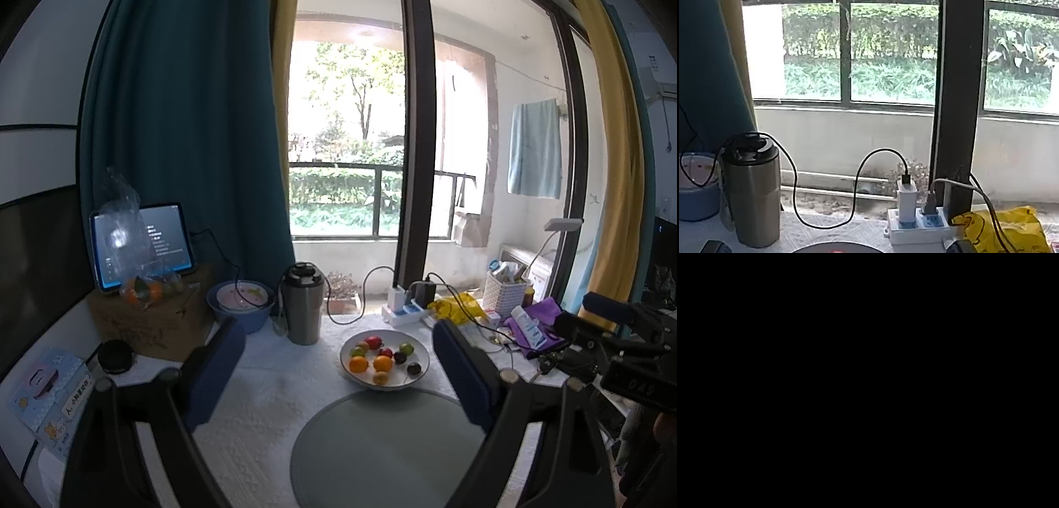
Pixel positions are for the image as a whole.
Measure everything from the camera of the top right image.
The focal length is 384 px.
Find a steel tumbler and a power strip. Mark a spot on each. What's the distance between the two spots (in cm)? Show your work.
Steel tumbler: at (751, 191), depth ~ 53.8 cm
Power strip: at (919, 216), depth ~ 60.9 cm
Offset across the image ~ 26.2 cm
Depth offset = 60.9 - 53.8 = 7.1 cm
Straight-line distance = sqrt(offset across the image**2 + depth offset**2) = sqrt(26.2**2 + 7.1**2) = 27.1 cm
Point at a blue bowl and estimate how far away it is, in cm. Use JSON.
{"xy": [689, 194], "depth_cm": 58.3}
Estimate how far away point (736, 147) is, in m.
0.54
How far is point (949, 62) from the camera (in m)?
0.59
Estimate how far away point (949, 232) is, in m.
0.57
